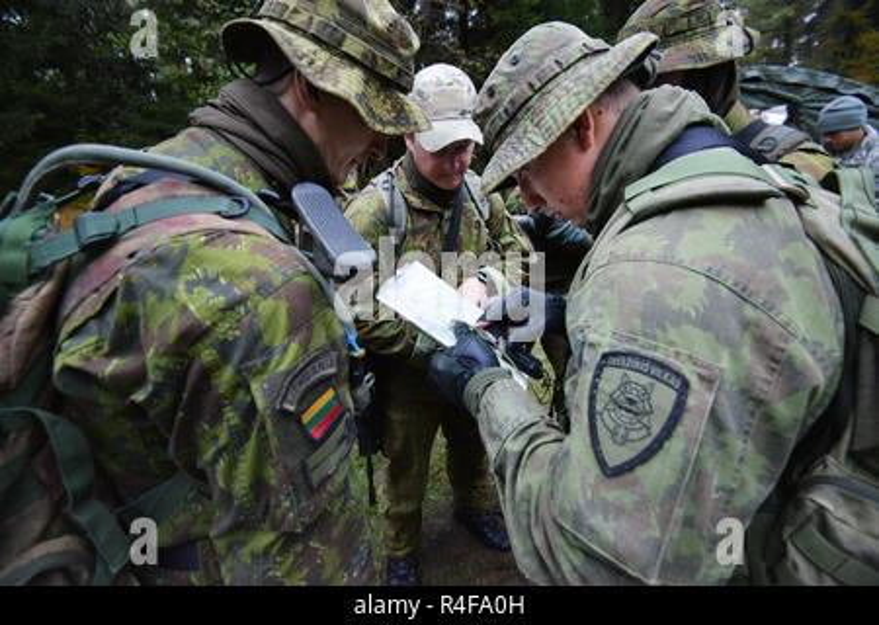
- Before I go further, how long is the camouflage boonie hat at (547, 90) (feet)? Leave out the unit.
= 1.2
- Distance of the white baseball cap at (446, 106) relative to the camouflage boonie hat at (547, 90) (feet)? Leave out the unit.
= 2.7
